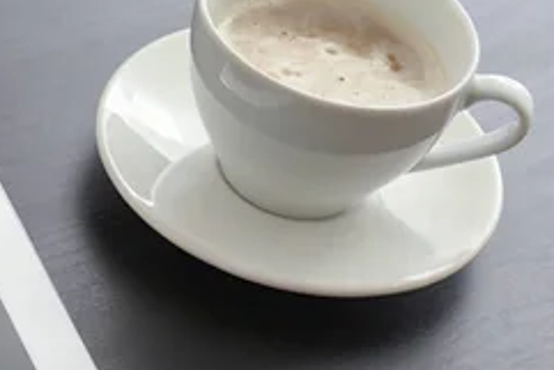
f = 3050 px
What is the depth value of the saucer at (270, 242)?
Around 99.4 cm
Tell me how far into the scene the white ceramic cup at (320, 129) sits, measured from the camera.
Around 95.7 cm
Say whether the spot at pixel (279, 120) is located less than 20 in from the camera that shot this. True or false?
False
